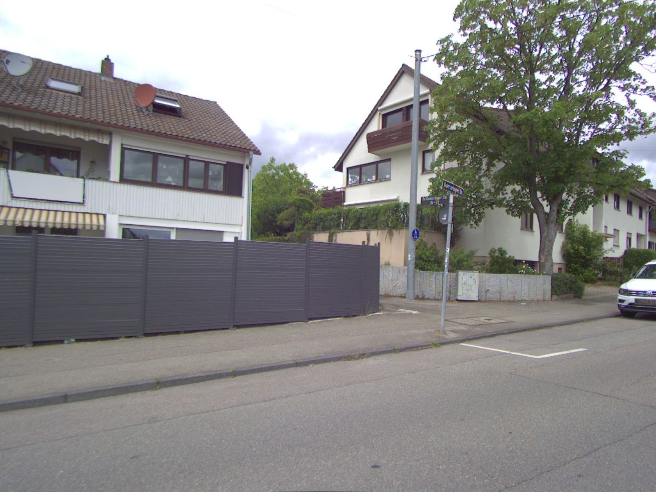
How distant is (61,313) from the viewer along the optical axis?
716cm

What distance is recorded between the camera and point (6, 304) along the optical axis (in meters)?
6.72

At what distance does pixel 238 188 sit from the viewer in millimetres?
16364

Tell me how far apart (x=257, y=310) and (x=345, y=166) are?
19.5 meters

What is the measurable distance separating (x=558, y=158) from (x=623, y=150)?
1912mm

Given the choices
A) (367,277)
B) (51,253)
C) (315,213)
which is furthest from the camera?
(315,213)

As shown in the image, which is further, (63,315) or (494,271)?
(494,271)

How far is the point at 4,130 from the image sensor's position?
13.5m

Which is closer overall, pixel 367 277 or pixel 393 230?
pixel 367 277

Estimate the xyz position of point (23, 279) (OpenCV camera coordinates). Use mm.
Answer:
(-5207, 541, 6833)

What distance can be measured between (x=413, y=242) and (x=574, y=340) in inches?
372

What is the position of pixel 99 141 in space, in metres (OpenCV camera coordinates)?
(-8.57, -3.76, 15.05)

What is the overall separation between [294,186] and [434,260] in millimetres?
16393

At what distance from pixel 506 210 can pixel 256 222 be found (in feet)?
49.1

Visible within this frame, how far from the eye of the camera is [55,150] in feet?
53.2

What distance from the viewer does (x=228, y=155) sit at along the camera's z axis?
16.2 metres

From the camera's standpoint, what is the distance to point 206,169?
16.2 m

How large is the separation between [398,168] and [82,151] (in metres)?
15.8

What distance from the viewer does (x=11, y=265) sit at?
22.1ft

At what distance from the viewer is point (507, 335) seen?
337 inches

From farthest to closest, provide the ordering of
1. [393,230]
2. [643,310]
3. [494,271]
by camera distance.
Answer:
[393,230]
[494,271]
[643,310]

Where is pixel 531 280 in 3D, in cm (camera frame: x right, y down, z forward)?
(752, 123, 1502)

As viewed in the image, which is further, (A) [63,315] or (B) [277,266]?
(B) [277,266]
